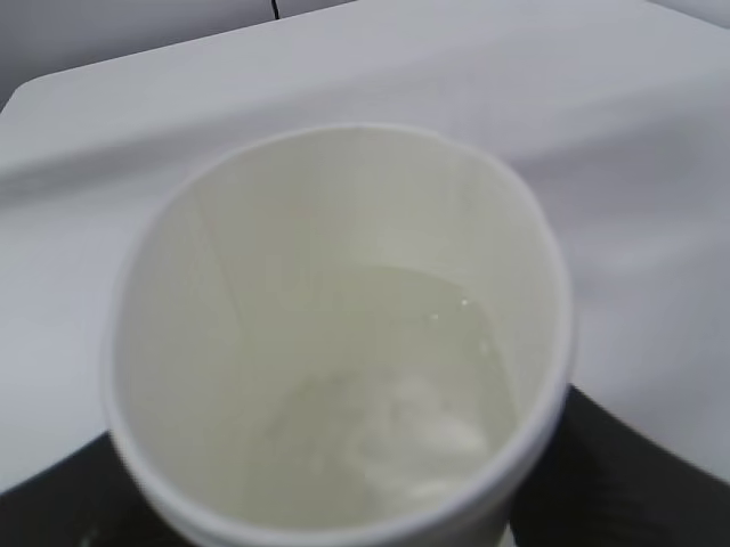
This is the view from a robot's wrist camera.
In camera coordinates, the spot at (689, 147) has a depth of 0.327 metres.
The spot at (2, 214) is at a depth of 0.406 metres.
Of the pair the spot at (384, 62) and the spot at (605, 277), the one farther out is the spot at (384, 62).
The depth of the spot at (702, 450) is 0.185 metres.
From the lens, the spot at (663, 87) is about 0.391 metres away.
